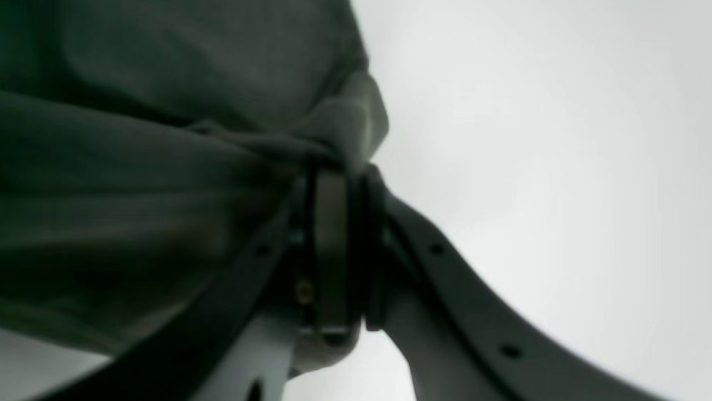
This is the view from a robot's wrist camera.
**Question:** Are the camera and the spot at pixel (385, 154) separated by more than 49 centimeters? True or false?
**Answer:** false

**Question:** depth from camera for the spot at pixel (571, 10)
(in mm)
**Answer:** 302

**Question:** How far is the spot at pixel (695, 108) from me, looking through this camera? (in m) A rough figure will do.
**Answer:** 0.33

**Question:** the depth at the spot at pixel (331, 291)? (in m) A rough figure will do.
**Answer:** 0.10

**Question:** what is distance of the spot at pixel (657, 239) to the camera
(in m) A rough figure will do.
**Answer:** 0.30

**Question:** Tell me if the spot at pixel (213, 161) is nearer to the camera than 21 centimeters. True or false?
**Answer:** true

